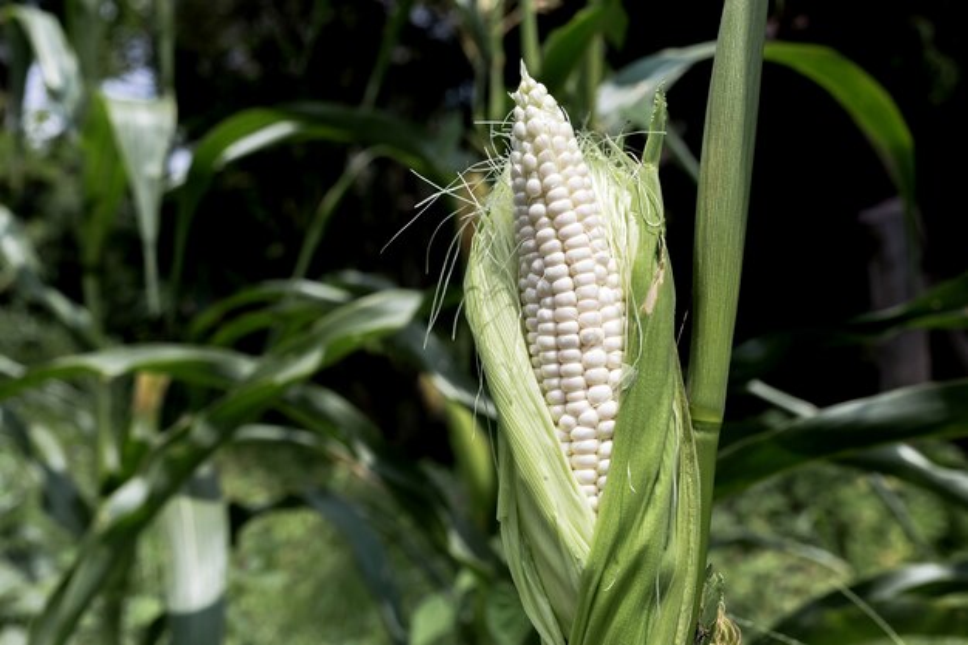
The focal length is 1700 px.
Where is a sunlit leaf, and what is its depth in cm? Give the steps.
Pixel: (308, 127)
Edge pixels: (190, 167), (450, 139)
Span in the image = sqrt((450 - 190)^2 + (167 - 139)^2) = 262 px
Actual span ≈ 24.0 cm
Depth = focal length * actual span / span in the image = 1700 * 24.0 / 262 = 155.7 cm
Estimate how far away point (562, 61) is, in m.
1.421
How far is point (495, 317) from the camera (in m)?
1.049
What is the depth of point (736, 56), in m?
0.999
